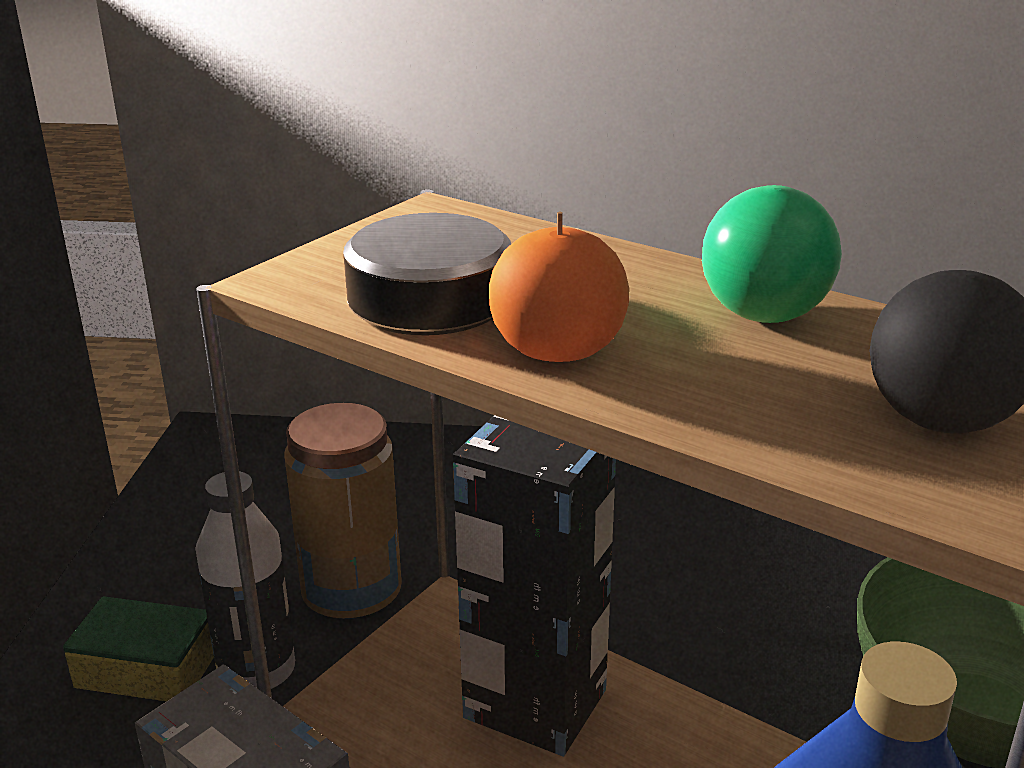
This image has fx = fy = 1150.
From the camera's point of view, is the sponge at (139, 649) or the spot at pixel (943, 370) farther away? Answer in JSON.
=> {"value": "sponge at (139, 649)"}
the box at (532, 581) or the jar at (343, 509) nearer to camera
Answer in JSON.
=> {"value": "box"}
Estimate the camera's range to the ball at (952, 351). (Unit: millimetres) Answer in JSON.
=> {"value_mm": 438}
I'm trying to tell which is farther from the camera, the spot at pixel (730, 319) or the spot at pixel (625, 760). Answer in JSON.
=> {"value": "spot at pixel (625, 760)"}
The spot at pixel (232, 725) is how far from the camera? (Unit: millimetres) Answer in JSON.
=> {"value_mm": 683}
